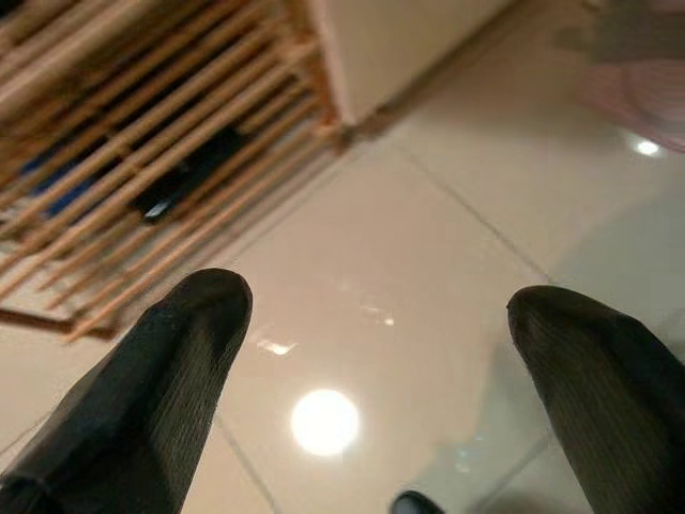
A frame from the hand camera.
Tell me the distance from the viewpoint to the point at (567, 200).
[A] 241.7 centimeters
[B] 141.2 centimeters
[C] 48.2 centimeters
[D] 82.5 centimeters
[D] 82.5 centimeters
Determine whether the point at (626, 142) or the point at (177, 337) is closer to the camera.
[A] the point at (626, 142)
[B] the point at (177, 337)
[B] the point at (177, 337)
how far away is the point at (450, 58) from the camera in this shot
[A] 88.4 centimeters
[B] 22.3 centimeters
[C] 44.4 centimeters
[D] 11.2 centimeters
[A] 88.4 centimeters
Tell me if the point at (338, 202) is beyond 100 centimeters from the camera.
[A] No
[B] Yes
[A] No
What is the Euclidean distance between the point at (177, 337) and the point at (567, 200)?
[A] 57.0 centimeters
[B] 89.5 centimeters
[B] 89.5 centimeters
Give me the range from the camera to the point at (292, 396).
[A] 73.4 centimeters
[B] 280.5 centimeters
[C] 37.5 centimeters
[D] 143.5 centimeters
[A] 73.4 centimeters
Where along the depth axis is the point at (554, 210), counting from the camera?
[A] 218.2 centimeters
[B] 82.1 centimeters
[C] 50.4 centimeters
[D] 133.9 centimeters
[B] 82.1 centimeters
